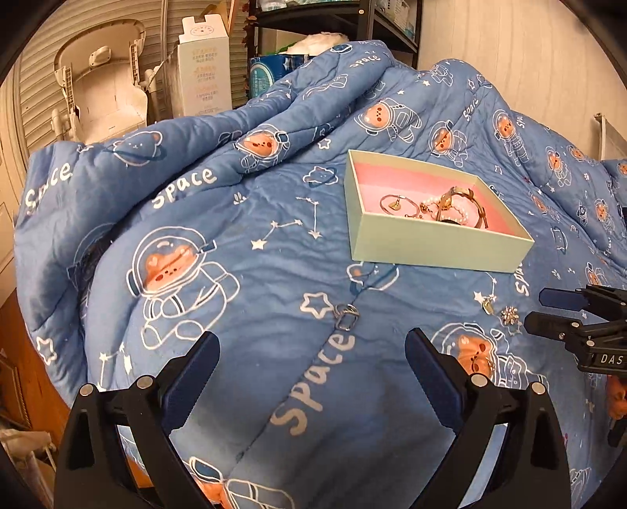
The depth of point (x=259, y=86) is 47.5 cm.
Comparing point (x=211, y=342) and point (x=354, y=382), the smaller distance from the camera belongs to point (x=211, y=342).
From where the picture was taken, point (x=123, y=320) is about 13.4 cm away.
In the comparison between point (x=115, y=314) and point (x=198, y=438), the closer to the camera is point (x=198, y=438).
Point (x=242, y=378) sits 11.8 cm from the camera.
distance from point (x=259, y=86) to point (x=115, y=314) is roughly 59.4 cm
In the real scene, point (x=354, y=382) and point (x=242, y=378) are separated by 6.3 cm, point to point.
